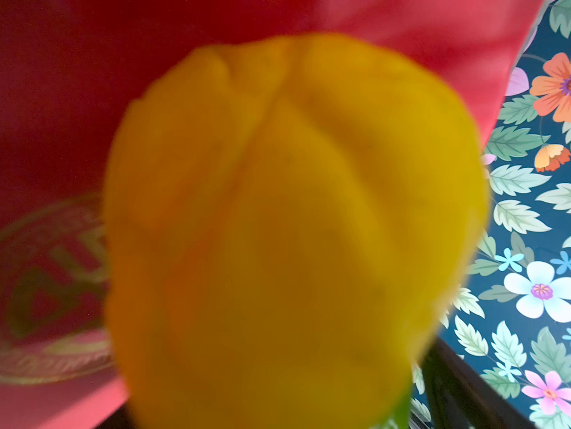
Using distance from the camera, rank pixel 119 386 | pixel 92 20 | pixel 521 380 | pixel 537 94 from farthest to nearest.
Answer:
pixel 521 380
pixel 537 94
pixel 119 386
pixel 92 20

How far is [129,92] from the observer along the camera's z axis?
0.173 ft

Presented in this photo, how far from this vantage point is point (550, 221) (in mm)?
290

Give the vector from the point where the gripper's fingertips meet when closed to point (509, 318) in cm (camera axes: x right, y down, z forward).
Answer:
(34.2, 10.6, 24.5)

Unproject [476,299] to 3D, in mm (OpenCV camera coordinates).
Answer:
(322, 135, 371)

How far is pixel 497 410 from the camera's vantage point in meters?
0.057

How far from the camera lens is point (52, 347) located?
0.231ft

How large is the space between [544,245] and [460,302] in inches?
5.94

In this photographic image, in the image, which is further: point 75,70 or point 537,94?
point 537,94

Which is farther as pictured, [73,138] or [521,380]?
[521,380]

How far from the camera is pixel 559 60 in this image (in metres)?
0.264

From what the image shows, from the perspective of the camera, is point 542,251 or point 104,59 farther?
point 542,251

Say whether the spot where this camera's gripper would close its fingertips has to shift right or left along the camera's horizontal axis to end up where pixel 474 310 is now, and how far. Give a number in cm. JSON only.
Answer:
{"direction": "right", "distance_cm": 31.1}

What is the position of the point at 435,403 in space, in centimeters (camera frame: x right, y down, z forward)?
(5.2, 6.1, 7.8)

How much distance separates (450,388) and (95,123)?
0.117 meters

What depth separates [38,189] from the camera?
5.3cm

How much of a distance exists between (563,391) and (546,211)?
0.246 meters

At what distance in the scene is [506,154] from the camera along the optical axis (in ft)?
1.036

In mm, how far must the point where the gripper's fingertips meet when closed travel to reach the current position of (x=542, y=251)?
412

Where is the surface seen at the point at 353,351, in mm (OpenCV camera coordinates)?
(12, 22, 40)

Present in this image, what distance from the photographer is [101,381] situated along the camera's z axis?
0.086 meters

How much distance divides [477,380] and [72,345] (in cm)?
11.5

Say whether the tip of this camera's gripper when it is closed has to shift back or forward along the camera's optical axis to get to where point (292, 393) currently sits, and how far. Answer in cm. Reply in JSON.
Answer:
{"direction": "back", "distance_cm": 5.5}

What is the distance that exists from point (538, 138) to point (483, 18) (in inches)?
15.35

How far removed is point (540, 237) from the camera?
30.1 centimetres

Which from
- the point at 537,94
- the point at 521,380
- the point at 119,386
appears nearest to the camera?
the point at 119,386

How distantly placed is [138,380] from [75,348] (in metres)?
0.043
